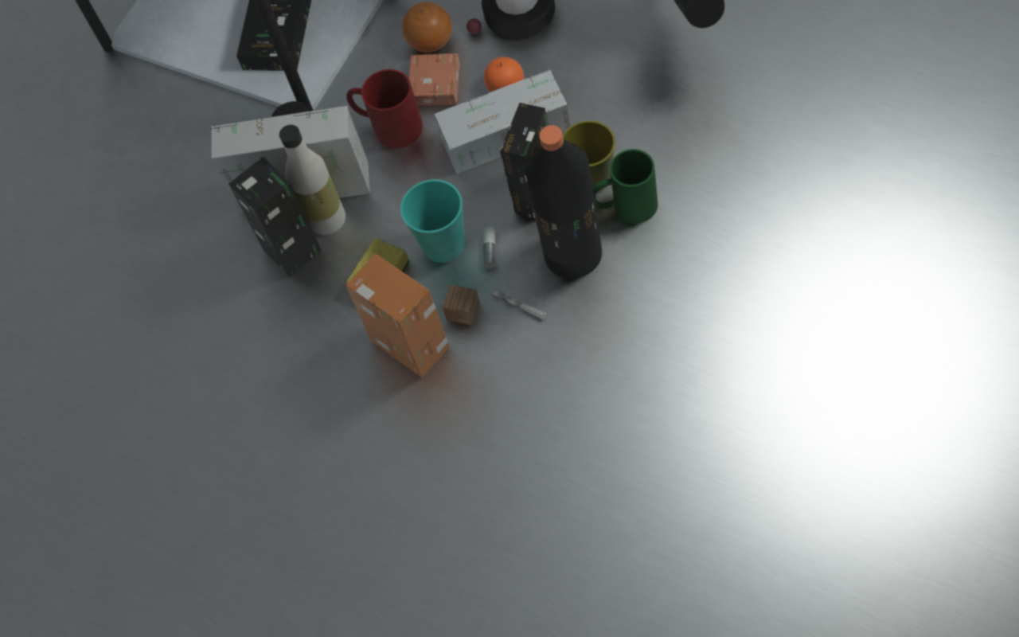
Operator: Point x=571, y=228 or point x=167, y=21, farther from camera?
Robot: point x=167, y=21
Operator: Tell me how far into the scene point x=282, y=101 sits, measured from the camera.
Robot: 8ft
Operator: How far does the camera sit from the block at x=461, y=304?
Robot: 8ft
